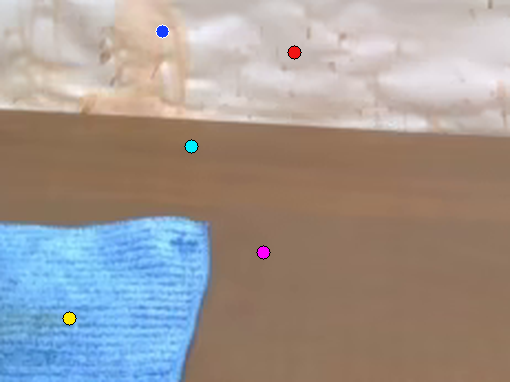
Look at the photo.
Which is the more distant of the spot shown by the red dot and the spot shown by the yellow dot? The spot shown by the red dot.
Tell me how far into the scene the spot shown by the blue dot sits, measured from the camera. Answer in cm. 60.0 centimeters.
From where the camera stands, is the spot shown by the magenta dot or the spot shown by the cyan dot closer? The spot shown by the magenta dot.
